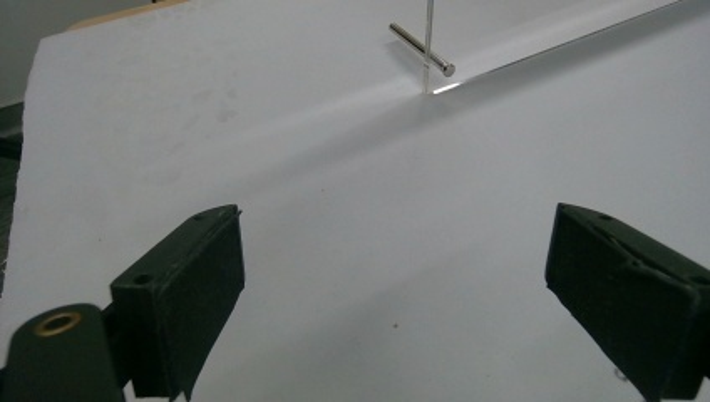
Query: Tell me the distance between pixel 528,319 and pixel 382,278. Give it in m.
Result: Just about 0.061 meters.
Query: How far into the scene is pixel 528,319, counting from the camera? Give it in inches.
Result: Looks like 5.7 inches.
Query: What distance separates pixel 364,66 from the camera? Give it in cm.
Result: 25.5 centimeters.
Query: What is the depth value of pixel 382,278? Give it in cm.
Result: Pixel 382,278 sits about 16.0 centimeters away.
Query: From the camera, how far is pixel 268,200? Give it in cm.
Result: Approximately 19.0 centimeters.
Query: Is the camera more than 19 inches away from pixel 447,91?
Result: Nope.
